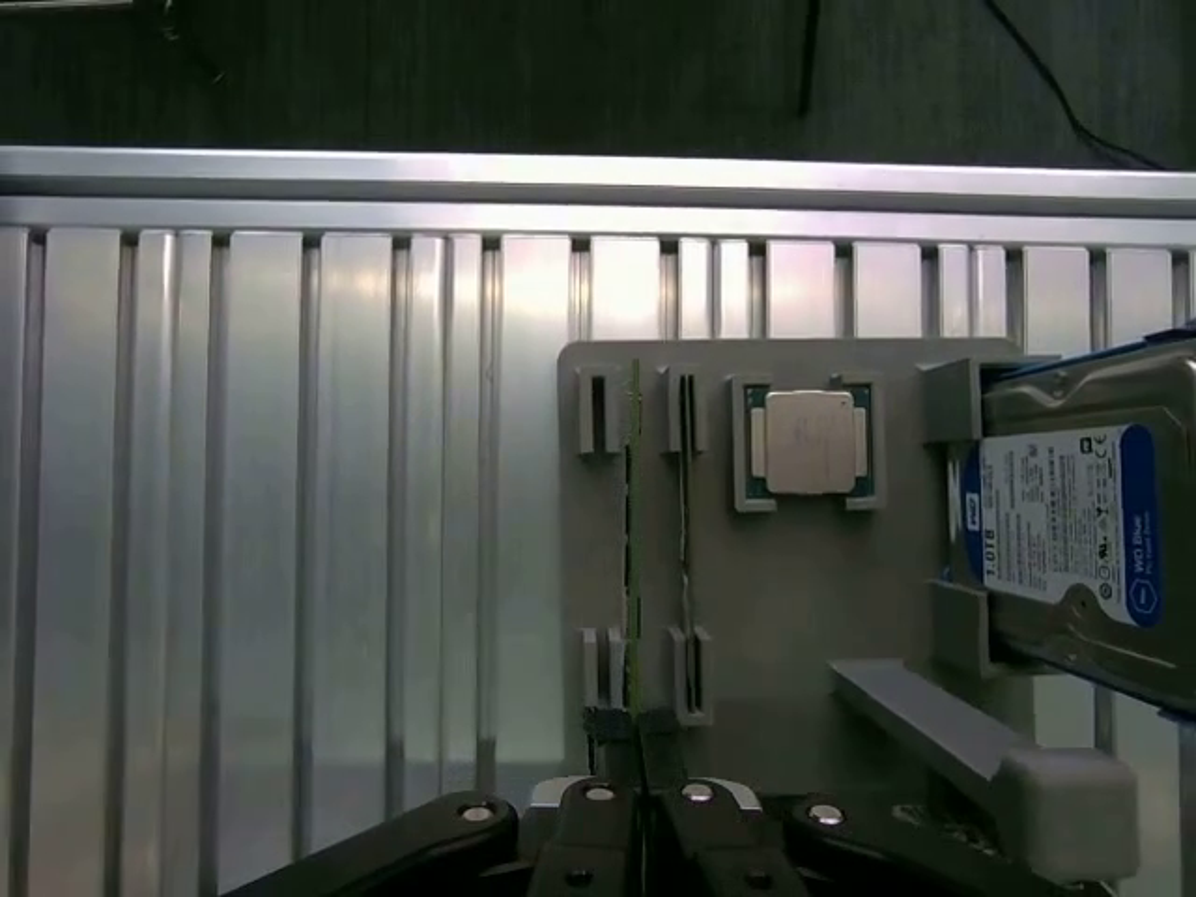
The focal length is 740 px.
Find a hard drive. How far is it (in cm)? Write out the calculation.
Pixel: (1077, 481)
Opposite edges: (1073, 359), (1073, 671)
Apparent span = 671 - 359 = 312 px
True span ≈ 10.2 cm
Depth = focal length × true span / apparent span = 740 × 10.2 / 312 = 24.2 cm
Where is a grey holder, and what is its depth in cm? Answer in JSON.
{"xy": [1060, 804], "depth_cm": 18.2}
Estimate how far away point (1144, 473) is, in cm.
20.9
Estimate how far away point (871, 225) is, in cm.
33.4
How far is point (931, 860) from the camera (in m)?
0.089
